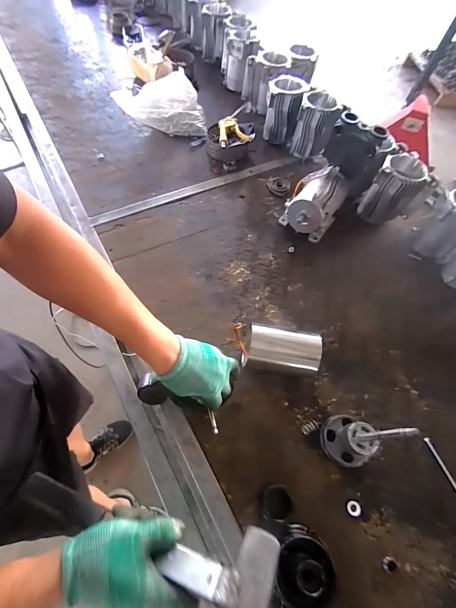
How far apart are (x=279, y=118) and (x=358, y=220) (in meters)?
0.39

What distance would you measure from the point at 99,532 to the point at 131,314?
0.24m

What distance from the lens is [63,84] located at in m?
1.02

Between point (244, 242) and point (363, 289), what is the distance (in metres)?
0.31

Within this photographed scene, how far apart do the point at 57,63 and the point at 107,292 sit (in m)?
1.24

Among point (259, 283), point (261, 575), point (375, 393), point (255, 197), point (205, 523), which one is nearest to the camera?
point (261, 575)

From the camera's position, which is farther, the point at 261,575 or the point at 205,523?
the point at 205,523

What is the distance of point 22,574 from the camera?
213 millimetres

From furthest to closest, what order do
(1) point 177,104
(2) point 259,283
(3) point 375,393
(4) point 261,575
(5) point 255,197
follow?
(1) point 177,104 > (5) point 255,197 > (2) point 259,283 > (3) point 375,393 > (4) point 261,575

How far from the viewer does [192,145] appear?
0.93m

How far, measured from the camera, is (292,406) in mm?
541

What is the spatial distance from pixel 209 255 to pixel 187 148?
0.44m

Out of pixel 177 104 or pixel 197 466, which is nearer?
pixel 197 466

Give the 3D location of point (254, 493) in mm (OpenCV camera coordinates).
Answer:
(43, 329, 442)

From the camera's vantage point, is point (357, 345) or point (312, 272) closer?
point (357, 345)

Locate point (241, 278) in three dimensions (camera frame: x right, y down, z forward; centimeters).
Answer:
(2.8, -5.1, 68.7)

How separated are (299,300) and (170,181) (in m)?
0.51

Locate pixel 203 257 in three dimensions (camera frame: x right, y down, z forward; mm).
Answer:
(-68, -108, 705)

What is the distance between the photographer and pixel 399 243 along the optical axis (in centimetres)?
81.0

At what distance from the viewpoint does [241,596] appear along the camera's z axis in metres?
0.21

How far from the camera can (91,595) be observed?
21.5cm

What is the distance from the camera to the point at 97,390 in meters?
1.17

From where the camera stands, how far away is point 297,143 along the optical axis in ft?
3.08
